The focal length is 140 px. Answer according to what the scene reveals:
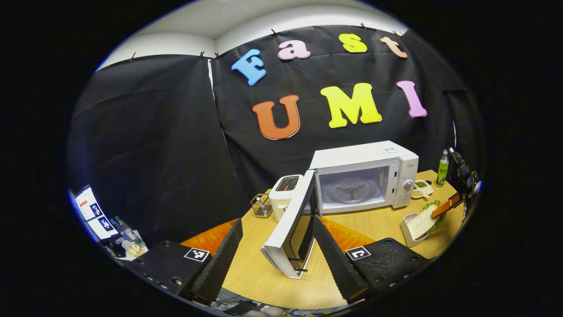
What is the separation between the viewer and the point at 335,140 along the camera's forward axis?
0.792 metres

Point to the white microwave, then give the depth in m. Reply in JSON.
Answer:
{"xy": [365, 174], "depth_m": 0.595}

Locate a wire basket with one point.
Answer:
[262, 205]

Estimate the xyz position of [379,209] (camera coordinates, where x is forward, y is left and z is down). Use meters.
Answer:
(0.432, -0.402, 0.226)

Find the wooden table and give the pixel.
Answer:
(268, 281)

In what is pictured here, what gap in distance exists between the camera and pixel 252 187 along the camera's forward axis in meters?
0.990

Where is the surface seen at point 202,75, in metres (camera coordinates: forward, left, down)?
(0.718, 0.563, -0.695)

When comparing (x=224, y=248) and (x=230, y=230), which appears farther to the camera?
(x=230, y=230)

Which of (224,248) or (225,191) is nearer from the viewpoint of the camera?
(224,248)

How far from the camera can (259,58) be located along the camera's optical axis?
740mm

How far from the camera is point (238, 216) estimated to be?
0.922m

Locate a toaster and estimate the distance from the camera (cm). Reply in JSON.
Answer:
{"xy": [283, 196], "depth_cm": 48.3}

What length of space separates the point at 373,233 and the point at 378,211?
12.5 cm

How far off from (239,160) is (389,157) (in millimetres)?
874

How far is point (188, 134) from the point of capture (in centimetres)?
69.6

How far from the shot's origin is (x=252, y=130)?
34.67 inches

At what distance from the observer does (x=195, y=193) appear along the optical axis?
2.349 feet

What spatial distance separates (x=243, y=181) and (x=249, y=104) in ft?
2.007

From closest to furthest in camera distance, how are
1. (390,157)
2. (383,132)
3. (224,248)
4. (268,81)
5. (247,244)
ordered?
(224,248)
(390,157)
(247,244)
(383,132)
(268,81)

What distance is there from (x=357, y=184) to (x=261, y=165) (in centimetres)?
60.7

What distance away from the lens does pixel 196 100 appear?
71.7 cm
